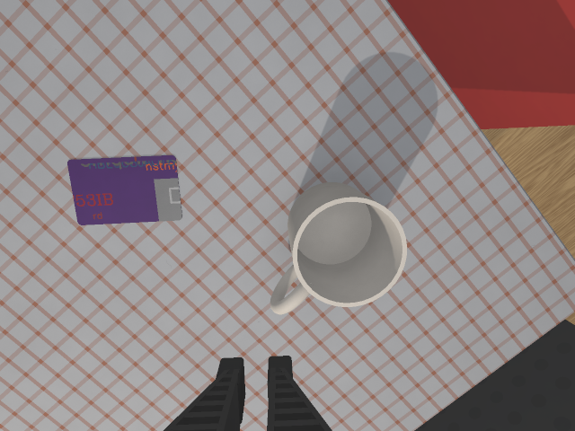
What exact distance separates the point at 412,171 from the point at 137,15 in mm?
246

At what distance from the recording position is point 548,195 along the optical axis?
123.6 cm

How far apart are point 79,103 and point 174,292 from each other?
17.0cm

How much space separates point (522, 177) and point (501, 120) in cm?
59.2

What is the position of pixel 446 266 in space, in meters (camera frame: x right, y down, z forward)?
(0.142, 0.045, 0.313)

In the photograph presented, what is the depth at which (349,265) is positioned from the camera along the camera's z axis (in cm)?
29.4

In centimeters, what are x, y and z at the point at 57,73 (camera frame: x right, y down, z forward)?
(-17.4, -10.8, 26.7)

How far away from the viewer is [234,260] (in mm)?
304

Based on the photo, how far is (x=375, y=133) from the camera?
286 millimetres

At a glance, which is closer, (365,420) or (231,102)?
(231,102)

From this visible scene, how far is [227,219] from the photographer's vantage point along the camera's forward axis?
29.6cm

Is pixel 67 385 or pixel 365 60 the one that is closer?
pixel 365 60

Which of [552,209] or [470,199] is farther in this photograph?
[552,209]

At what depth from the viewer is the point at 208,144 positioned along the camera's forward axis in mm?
282

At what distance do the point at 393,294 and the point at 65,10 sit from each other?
34.6 cm

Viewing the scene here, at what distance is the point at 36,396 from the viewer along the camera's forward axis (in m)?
0.324

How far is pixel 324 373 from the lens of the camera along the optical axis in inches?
13.05

